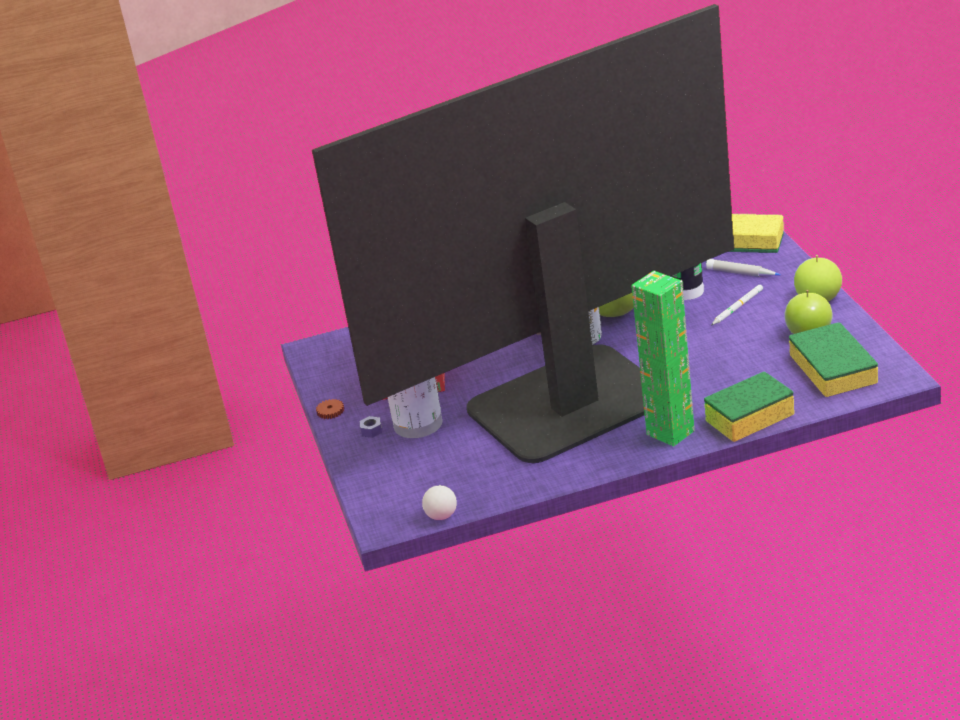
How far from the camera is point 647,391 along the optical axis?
2047 mm

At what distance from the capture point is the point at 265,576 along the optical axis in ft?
10.564

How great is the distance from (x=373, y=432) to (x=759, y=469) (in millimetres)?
1319

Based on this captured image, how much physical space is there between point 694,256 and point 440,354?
0.367m

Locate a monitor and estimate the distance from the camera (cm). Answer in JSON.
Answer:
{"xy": [532, 225], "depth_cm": 199.3}

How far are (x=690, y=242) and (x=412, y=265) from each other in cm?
39.6

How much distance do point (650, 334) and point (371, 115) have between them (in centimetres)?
306.1

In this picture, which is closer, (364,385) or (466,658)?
(364,385)

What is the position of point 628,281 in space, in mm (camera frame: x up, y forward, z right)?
(97, 2126, 183)

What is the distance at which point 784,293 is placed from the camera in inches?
91.33

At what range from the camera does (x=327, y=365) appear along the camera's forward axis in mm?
2323

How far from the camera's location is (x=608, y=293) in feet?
6.949

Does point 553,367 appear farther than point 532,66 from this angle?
No

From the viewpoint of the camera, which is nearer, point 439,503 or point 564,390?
point 439,503

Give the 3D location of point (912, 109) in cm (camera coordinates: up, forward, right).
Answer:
(65.5, 449.8, 113.0)

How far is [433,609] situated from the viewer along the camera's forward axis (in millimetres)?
3076

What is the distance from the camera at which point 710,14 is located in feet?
6.623

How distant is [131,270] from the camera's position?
3.337 m
